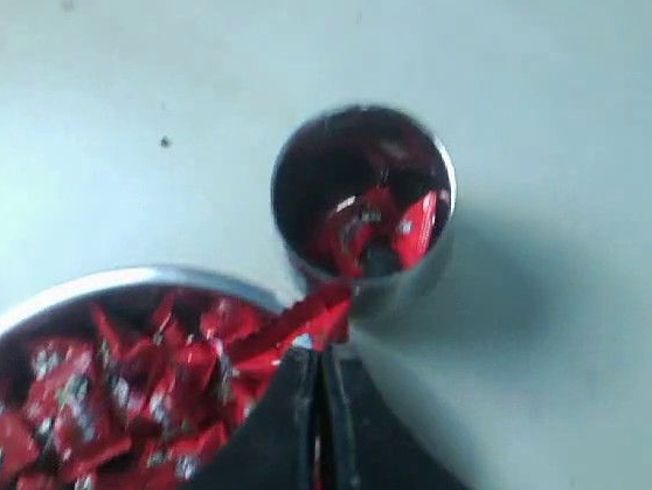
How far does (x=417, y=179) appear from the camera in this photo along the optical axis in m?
0.224

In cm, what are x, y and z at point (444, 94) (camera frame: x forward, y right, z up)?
(29.1, 6.0, 7.6)

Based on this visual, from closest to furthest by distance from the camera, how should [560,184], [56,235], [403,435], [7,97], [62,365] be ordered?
[403,435], [62,365], [560,184], [56,235], [7,97]

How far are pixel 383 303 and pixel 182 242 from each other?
4.57 inches

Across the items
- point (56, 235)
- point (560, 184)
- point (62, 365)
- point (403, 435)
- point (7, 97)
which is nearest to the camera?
point (403, 435)

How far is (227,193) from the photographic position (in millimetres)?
288

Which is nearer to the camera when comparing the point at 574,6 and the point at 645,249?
the point at 645,249

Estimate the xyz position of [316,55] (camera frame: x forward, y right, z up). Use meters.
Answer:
(0.305, -0.005, 0.101)

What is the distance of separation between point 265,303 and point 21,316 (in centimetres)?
10.4

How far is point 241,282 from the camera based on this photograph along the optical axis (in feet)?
0.775

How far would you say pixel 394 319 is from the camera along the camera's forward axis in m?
0.262

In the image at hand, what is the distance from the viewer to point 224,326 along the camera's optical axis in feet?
0.804

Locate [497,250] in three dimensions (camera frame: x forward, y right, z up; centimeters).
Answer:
(26.6, 7.9, -0.3)

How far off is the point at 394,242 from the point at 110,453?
0.473 ft

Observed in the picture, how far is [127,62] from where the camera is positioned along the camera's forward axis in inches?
12.47

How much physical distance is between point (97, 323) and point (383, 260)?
0.124 m

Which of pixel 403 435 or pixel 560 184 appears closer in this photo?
pixel 403 435

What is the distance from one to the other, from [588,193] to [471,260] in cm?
6.3

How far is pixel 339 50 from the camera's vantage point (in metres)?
0.304

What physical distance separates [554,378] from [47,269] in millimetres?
242

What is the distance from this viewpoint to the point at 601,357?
0.814 feet

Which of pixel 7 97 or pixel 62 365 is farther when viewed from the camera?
pixel 7 97

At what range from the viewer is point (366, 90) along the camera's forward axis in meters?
0.296
